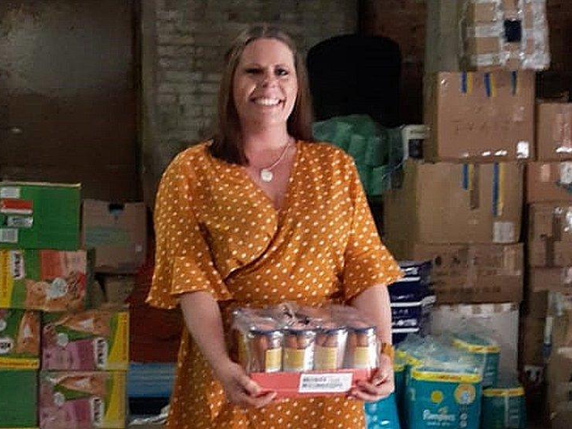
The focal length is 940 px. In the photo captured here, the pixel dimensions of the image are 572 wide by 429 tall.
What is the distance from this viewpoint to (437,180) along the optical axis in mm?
3906

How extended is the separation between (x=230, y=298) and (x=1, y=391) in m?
2.19

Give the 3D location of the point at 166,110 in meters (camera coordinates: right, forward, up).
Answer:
(-0.71, 5.60, 0.62)

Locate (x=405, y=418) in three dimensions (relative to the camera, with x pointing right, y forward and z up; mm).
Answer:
(442, 3479, -751)

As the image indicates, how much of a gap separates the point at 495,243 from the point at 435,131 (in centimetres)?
53

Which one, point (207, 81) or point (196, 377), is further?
point (207, 81)

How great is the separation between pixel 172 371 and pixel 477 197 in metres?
1.52

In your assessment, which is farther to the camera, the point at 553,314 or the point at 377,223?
the point at 377,223

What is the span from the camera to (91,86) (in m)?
5.86

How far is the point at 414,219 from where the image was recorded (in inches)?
157

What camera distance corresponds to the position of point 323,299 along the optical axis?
174cm

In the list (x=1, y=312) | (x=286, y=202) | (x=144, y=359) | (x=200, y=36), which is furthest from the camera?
(x=200, y=36)

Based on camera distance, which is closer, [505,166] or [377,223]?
[505,166]

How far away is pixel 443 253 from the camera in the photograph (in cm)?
393

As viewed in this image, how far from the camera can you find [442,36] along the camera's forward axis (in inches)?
180

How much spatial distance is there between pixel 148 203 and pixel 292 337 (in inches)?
170

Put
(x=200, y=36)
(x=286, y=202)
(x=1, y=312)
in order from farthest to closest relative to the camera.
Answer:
(x=200, y=36) → (x=1, y=312) → (x=286, y=202)

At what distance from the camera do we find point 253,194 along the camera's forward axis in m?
1.71

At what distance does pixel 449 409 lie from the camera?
3378 mm

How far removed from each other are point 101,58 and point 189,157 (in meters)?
4.29

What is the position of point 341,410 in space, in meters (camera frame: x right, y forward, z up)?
(0.10, 1.70, -0.35)

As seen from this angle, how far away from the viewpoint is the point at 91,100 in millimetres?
5876

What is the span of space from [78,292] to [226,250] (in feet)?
6.56
